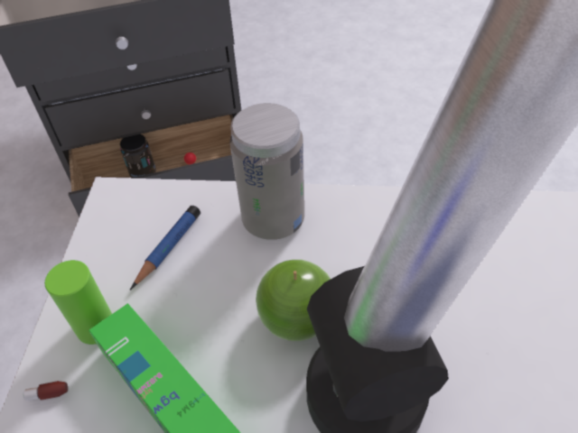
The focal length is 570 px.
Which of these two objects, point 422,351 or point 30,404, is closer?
point 422,351

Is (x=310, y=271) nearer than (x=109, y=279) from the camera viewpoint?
Yes

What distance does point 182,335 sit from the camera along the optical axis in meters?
0.551

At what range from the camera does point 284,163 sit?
1.751 ft

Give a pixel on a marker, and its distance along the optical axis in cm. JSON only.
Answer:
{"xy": [167, 243], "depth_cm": 60.6}

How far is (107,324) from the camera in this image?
0.511m

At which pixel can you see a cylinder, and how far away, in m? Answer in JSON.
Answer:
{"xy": [77, 298], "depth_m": 0.489}

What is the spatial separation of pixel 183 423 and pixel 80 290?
0.142 meters

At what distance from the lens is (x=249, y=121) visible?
540mm

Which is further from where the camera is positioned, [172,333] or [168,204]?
[168,204]

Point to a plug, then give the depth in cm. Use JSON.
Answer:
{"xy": [46, 391], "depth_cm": 50.5}

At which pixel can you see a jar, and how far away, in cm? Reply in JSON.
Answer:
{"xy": [269, 170], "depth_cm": 53.4}

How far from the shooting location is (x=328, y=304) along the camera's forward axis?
16.49 inches

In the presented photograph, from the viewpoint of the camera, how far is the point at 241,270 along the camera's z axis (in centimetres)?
59.8

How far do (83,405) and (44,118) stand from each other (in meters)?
1.289

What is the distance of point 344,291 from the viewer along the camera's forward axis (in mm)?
415

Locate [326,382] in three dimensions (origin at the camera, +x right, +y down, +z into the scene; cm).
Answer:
(3.1, 13.8, 47.8)

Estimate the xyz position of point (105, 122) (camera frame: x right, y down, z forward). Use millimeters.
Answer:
(-534, -274, 1663)

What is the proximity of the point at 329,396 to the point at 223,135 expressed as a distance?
1502 millimetres

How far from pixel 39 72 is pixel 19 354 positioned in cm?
71.0

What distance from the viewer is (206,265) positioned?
603 millimetres
